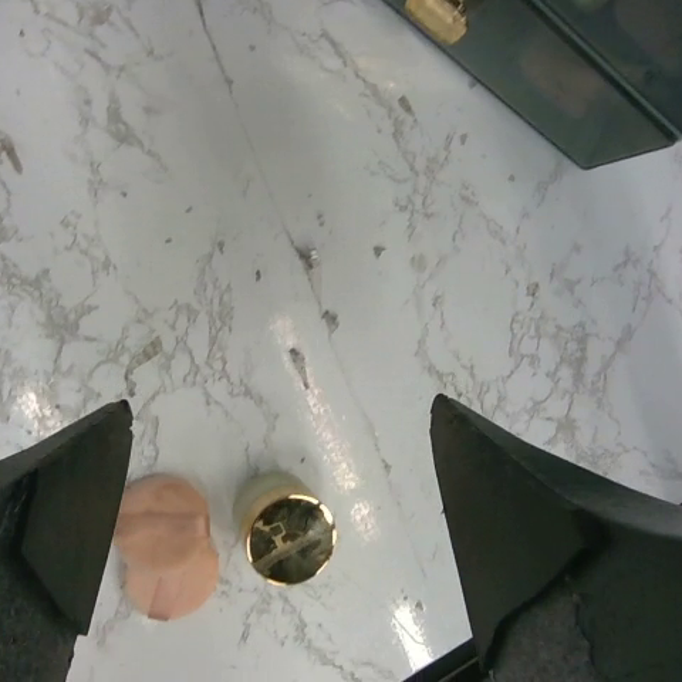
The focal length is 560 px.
1. In which direction, left or right, would the sponge at (x=166, y=544) travel across the frame if it were brought toward the middle?
right
2. If the robot turns its camera a little to the right, does the sponge at (x=166, y=544) move toward the middle of the view?
no
